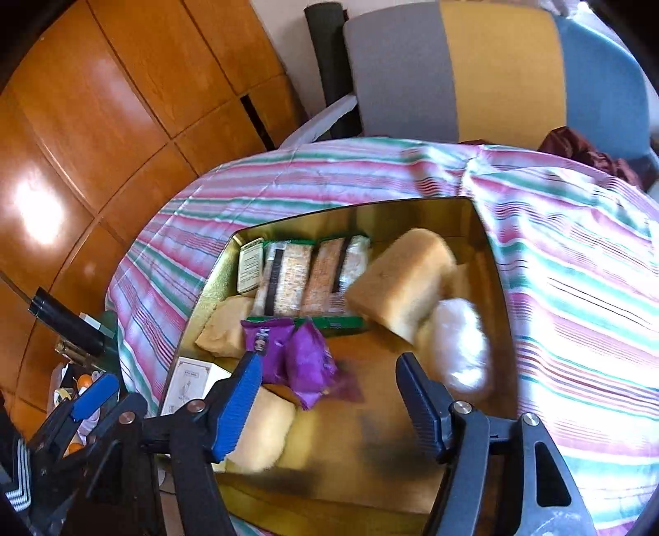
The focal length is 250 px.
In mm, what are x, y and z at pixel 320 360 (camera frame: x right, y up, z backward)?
(-5, -49, -171)

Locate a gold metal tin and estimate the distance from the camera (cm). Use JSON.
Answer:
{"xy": [490, 248], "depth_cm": 16.0}

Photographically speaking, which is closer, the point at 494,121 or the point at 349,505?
the point at 349,505

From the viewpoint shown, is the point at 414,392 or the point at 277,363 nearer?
the point at 414,392

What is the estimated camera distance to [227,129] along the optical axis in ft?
2.865

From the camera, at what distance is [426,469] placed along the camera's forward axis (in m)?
0.139

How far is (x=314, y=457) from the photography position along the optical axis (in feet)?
0.561

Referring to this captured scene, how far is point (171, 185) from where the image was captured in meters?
0.770

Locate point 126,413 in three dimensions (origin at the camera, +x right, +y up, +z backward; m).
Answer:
(-0.070, -0.043, -0.059)

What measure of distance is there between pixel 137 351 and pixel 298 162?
458 millimetres

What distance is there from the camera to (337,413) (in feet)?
0.616

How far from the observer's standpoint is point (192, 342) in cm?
23.3

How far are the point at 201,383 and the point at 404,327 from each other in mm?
167

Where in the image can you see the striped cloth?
(577, 264)

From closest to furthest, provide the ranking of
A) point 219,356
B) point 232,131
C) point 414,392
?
point 414,392
point 219,356
point 232,131

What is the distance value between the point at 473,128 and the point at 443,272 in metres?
0.768

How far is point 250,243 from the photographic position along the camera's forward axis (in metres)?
0.298

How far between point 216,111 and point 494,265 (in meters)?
1.135

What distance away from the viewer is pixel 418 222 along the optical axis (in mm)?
235
